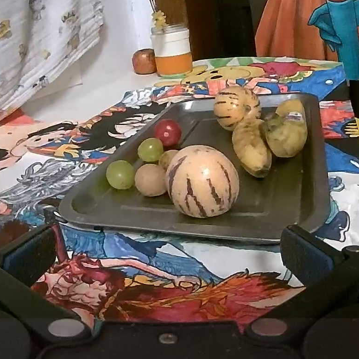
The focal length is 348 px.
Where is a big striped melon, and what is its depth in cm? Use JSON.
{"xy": [202, 181], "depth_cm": 21.9}
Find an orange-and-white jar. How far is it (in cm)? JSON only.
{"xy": [172, 52], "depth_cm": 68.5}
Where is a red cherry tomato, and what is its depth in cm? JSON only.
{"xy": [166, 131], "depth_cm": 35.9}
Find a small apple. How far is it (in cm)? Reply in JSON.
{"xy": [143, 60], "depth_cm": 75.2}
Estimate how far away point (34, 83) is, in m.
0.543
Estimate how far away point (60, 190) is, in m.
0.311
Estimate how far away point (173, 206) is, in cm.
26.1
